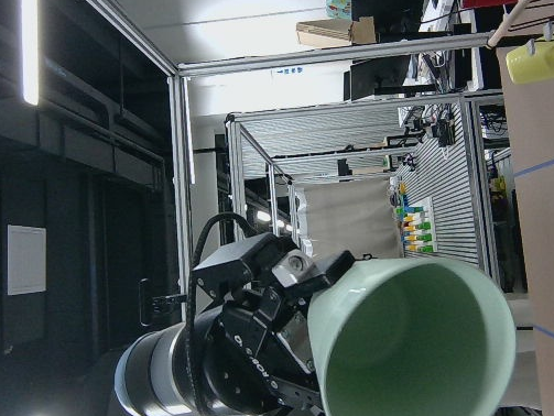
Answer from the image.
Between the spot at (180, 67) and the spot at (438, 175), the object deeper in the scene is the spot at (438, 175).
